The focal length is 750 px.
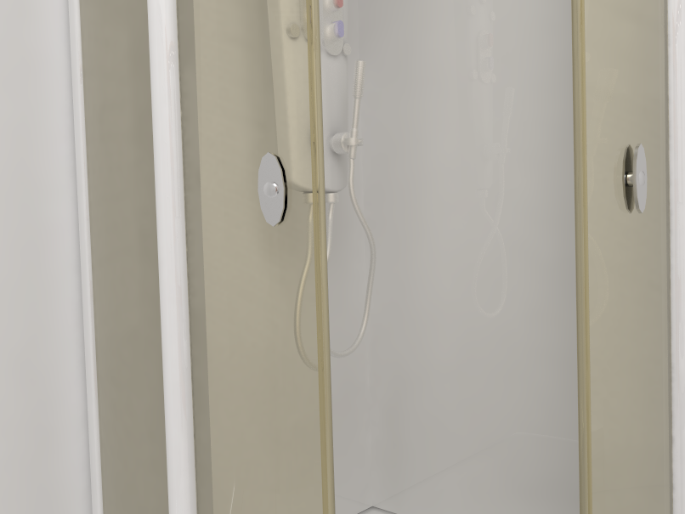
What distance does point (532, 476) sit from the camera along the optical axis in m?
1.80

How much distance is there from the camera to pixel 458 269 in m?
1.89

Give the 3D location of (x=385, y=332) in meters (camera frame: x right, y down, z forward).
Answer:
(0.12, 0.20, 2.06)

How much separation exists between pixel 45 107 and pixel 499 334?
3.71 ft

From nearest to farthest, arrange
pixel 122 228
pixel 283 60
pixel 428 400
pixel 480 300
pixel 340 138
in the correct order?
pixel 283 60
pixel 122 228
pixel 340 138
pixel 480 300
pixel 428 400

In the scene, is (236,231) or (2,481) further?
(2,481)

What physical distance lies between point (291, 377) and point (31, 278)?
0.57 meters

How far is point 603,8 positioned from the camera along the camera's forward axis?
115 cm

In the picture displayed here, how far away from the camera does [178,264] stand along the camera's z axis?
46.7 inches

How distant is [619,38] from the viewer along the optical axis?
1.17 metres

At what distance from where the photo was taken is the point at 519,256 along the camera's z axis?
1.78 meters

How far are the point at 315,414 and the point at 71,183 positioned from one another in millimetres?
685

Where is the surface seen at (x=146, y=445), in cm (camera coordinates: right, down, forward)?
(-33, 32, 129)

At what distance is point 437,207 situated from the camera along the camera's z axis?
1.92m

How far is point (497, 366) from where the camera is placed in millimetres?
1840

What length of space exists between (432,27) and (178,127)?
0.94 metres

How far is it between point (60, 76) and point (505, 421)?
1261mm

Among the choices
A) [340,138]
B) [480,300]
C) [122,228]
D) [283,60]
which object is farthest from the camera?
[480,300]

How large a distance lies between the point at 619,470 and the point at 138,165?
0.92 metres

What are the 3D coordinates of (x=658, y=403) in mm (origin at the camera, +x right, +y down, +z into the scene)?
(535, 247, 1299)

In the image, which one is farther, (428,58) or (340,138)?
(428,58)

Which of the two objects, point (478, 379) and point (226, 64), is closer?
point (226, 64)

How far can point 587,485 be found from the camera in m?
1.18
